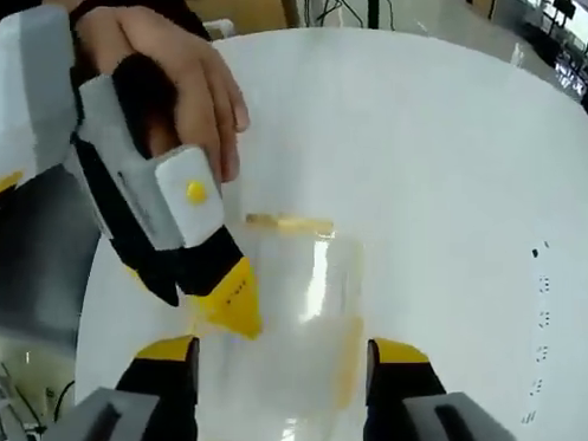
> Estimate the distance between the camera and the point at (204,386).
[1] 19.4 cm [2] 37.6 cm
[1]
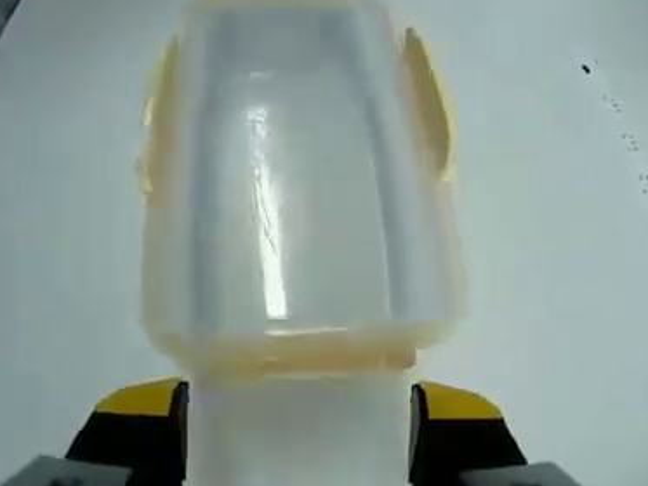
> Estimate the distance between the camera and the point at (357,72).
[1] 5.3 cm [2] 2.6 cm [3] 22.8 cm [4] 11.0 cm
[3]
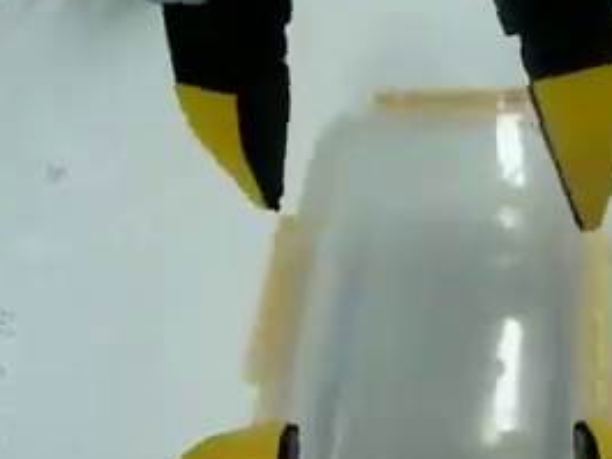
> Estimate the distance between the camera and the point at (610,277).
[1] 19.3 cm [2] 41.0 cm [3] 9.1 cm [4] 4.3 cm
[1]
